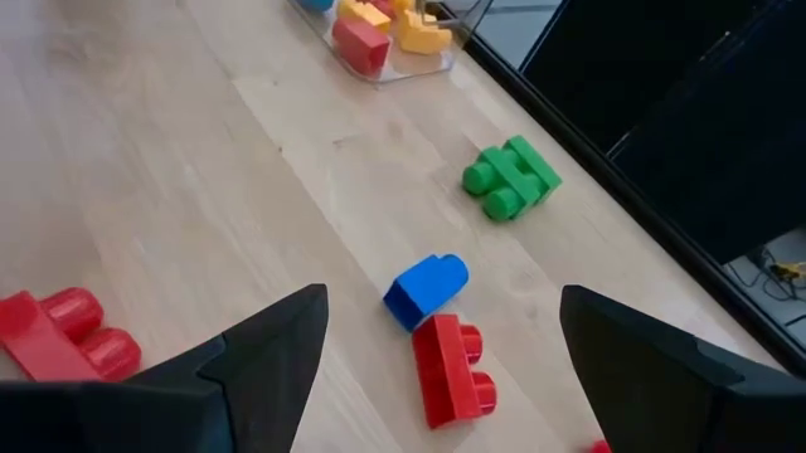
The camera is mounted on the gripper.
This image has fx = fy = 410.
Query: If you convert top-origin pixel y to y-up coordinates using y' = height - y, which has the larger y', the small green studded plastic block at [510, 176] or the medium red block at [362, 43]?
Result: the medium red block
Query: If the long red block at [457, 389] were put where the medium red block at [362, 43] is and the medium red block at [362, 43] where the long red block at [457, 389] is, would the medium red block at [362, 43] be moving away from the camera?
Result: no
Query: Does reaching the long red block at [457, 389] with the camera take a longer move than reaching the small green studded plastic block at [510, 176]?
Result: no
Query: If a tool sweeps the medium red block at [362, 43] rightward in the camera image, does the medium red block at [362, 43] get closer to the small green studded plastic block at [510, 176]?
Result: yes
Query: If someone viewed this photo upside down, would the long red block at [457, 389] look higher than the small green studded plastic block at [510, 176] to them?
Result: yes
Query: Coming at the small green studded plastic block at [510, 176] from the side opposite the medium red block at [362, 43]: is that the left or right in the camera image?
Result: right
